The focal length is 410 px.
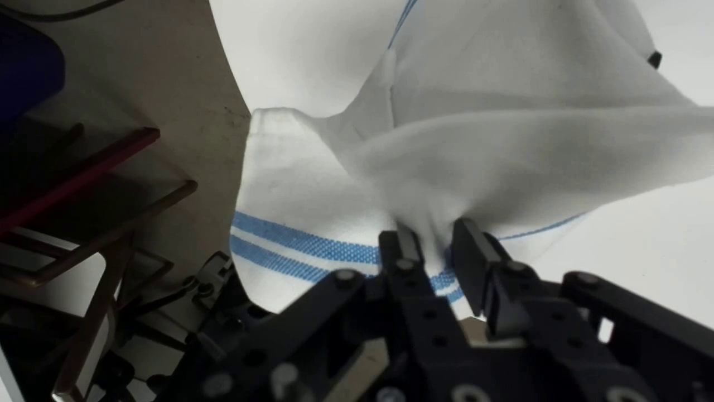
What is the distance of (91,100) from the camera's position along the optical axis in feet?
5.08

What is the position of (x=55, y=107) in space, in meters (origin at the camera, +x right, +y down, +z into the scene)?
(-1.182, -0.371, 1.600)

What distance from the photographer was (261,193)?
0.662 ft

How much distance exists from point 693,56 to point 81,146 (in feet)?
6.46

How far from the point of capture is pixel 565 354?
3.37 inches

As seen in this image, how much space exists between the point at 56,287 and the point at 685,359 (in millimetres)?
1839

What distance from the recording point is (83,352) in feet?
3.93

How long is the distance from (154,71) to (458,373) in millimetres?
1600

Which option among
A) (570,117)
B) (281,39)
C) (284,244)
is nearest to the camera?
(570,117)

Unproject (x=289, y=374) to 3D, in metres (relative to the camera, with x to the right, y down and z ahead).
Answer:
(-0.014, 0.036, 0.085)

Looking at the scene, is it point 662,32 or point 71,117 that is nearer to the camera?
point 662,32

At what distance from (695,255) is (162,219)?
74.95 inches

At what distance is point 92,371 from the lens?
1273mm

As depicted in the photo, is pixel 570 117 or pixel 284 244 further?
pixel 284 244

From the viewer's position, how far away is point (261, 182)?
7.94 inches

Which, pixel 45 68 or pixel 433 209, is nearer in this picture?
pixel 433 209

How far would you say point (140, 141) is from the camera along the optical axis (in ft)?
4.89

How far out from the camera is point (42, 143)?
172.6 cm

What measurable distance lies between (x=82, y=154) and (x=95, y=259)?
61.2 cm

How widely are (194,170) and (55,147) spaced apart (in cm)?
58.6

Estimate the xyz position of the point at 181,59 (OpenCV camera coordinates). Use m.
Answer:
(-0.591, -0.479, 1.372)

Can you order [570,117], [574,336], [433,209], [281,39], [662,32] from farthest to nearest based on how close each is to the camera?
1. [281,39]
2. [662,32]
3. [433,209]
4. [570,117]
5. [574,336]

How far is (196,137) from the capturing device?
1.56 meters
